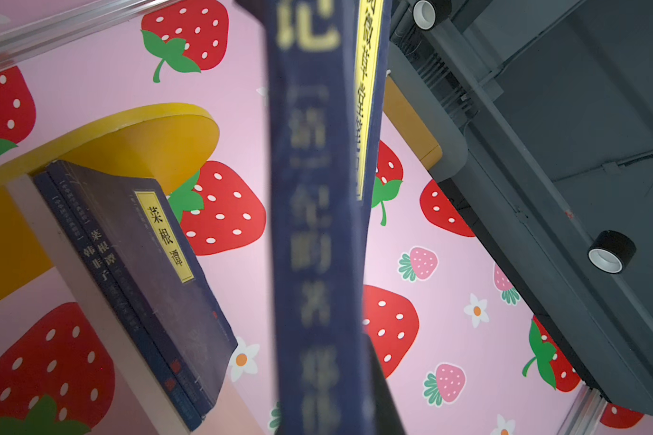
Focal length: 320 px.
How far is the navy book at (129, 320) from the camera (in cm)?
19.4
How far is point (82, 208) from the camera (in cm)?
20.9
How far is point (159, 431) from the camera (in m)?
0.189
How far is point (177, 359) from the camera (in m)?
0.203
